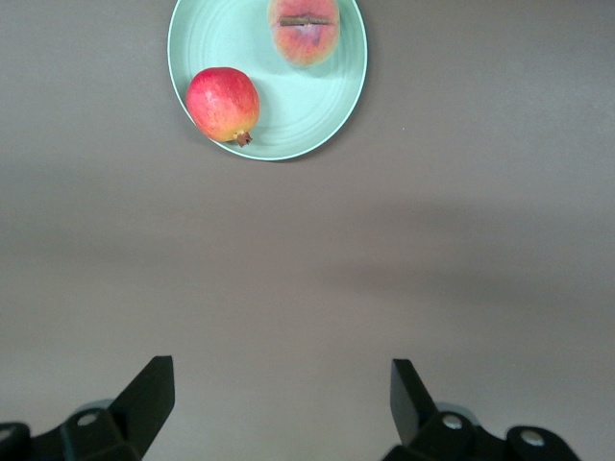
Q1. What's the camera depth reading for the surface at <227, 324>? Report lengths in mm. Answer in JSON.
A1. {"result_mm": 542}

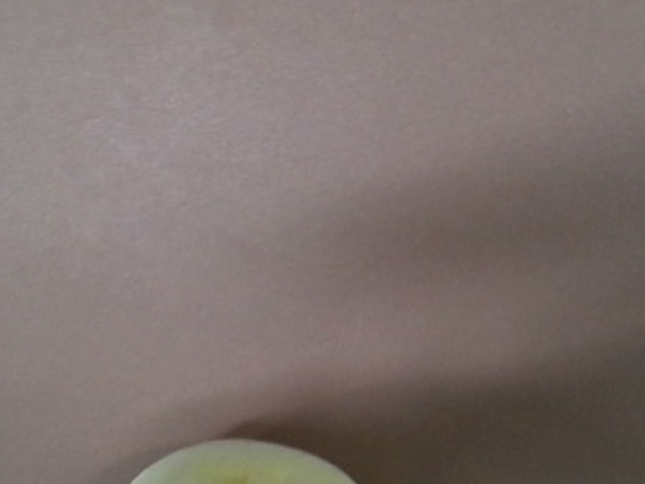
Q2. What's the camera depth reading for the surface at <577, 14>? Report lengths in mm. Answer in JSON.
A2. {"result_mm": 217}

